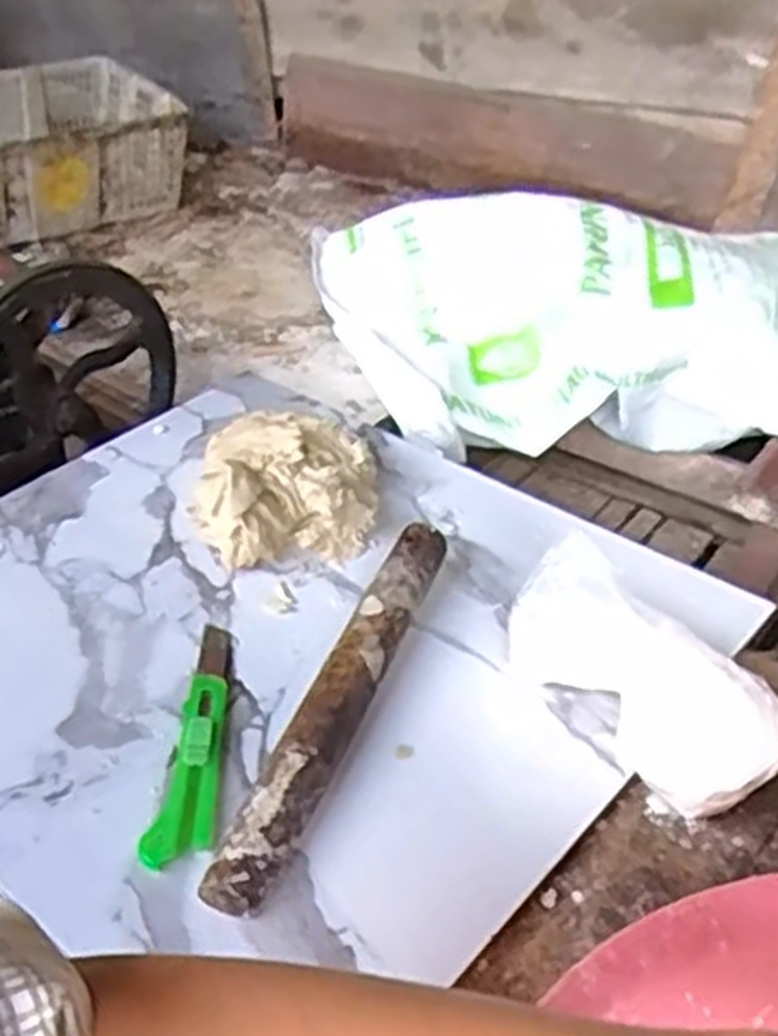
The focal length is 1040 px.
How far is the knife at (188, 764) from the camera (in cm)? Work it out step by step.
Edges: (228, 632), (154, 871)
Physical size parallel to the image plane ≈ 14.9 cm
Apparent size = √((228 − 154)² + (871 − 632)²) = 250 px
Depth = focal length × physical size ÷ apparent size = 1040 × 14.9 ÷ 250 = 62.0 cm
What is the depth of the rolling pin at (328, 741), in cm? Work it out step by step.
Edges: (435, 528), (221, 912)
Physical size parallel to the image plane ≈ 26.2 cm
Apparent size = √((435 − 221)² + (912 − 528)²) = 440 px
Depth = focal length × physical size ÷ apparent size = 1040 × 26.2 ÷ 440 = 61.9 cm
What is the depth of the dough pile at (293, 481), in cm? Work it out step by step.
Edges: (188, 497), (378, 497)
Physical size parallel to the image plane ≈ 14.1 cm
Apparent size = 378 − 188 = 190 px
Depth = focal length × physical size ÷ apparent size = 1040 × 14.1 ÷ 190 = 77.2 cm
